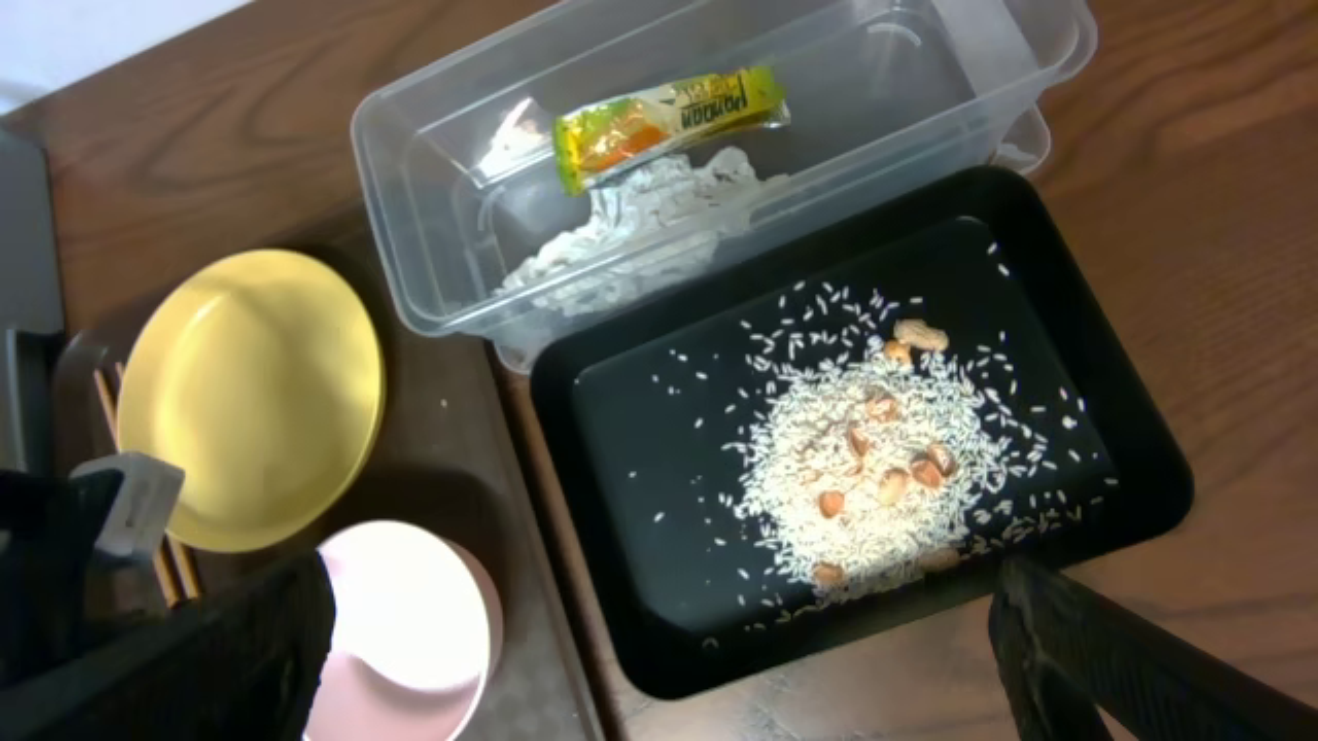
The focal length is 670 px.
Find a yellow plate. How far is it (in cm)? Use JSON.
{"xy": [254, 377], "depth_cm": 42.6}
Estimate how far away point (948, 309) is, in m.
0.353
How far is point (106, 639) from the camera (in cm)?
24.8
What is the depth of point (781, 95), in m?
0.379
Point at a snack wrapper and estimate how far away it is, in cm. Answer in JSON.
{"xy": [620, 132], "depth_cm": 37.7}
